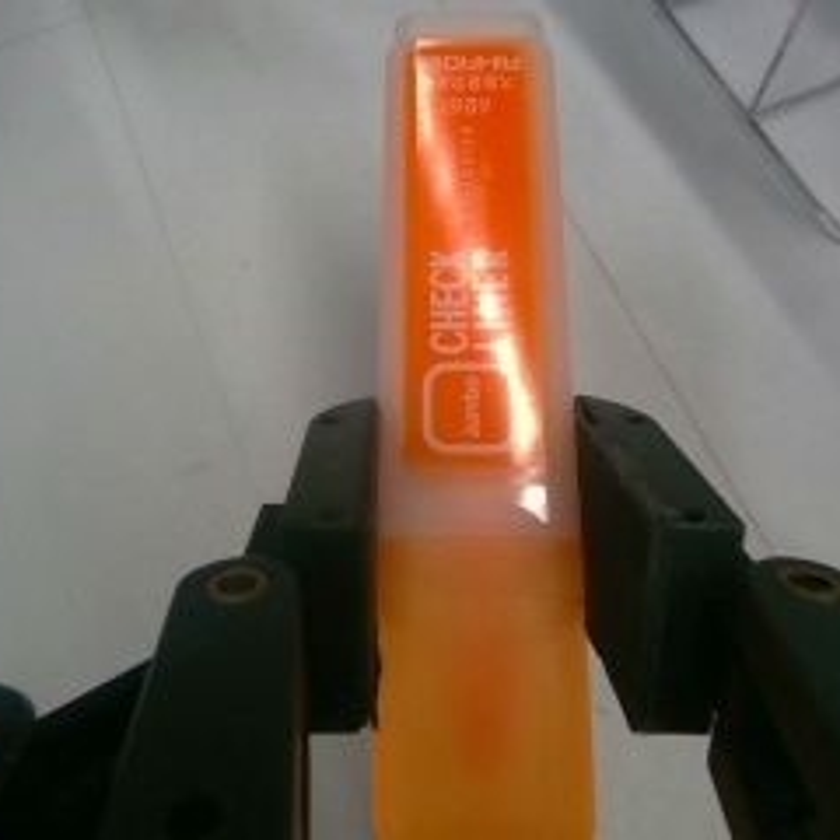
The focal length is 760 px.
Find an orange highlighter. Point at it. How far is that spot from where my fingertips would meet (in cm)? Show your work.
Where the fingertips would meet: pixel (468, 463), depth ≈ 11.2 cm
Orange highlighter: pixel (484, 778), depth ≈ 7.1 cm
Ahead = object depth - fingertip depth = 7.1 - 11.2 = -4.1 cm
Right of the fingertips ≈ -0.2 cm
Down from the fingertips ≈ 2.7 cm
Distance = sqrt(ahead^2 + right^2 + down^2) = sqrt((-4.1)^2 + (-0.2)^2 + 2.7^2) = 4.9 cm
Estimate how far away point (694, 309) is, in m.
0.170
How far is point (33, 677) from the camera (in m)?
0.151
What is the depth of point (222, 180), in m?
0.191
